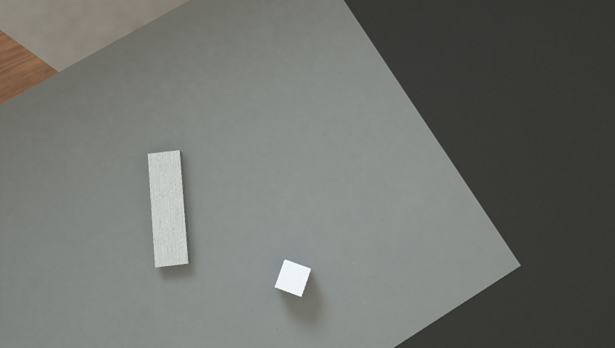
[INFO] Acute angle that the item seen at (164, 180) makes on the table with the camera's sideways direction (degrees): 83 deg
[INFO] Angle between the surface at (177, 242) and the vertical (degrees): 90 deg
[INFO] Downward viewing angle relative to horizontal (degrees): 81 deg
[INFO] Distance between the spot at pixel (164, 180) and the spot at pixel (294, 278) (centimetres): 15.6 cm
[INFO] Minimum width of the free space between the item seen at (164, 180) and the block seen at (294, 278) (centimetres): 8.5 cm
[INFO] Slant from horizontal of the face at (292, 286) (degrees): 0 deg
